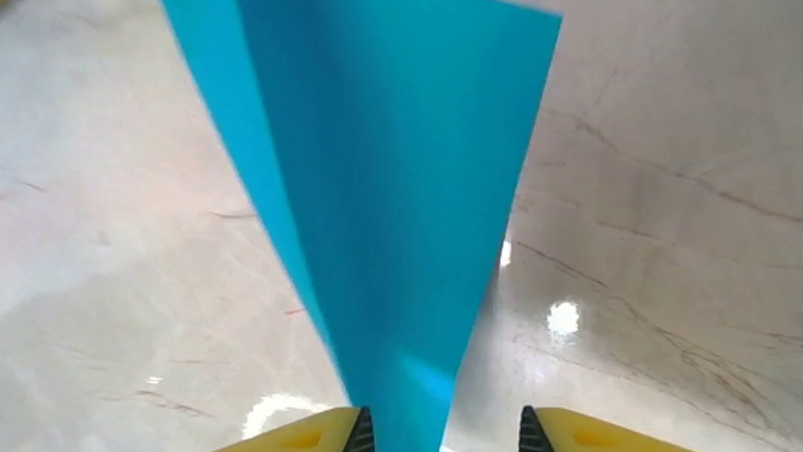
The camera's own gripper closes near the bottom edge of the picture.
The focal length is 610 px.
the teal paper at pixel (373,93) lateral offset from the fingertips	1.3 cm left.
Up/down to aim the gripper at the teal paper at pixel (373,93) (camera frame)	Up.
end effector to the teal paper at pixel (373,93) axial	4.0 cm.
